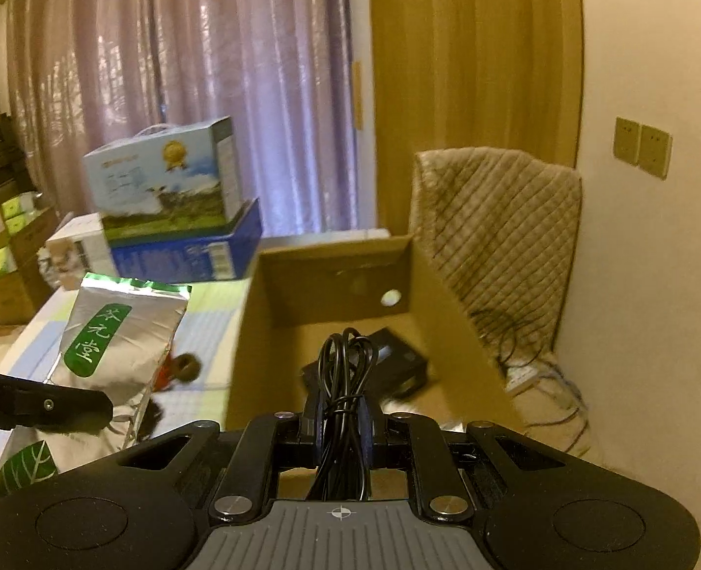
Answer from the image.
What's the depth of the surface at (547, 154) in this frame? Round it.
Its depth is about 73 cm.

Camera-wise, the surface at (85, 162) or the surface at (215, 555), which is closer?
Closer: the surface at (215, 555)

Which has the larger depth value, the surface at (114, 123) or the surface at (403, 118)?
The surface at (114, 123) is farther.

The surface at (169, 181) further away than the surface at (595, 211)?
No.

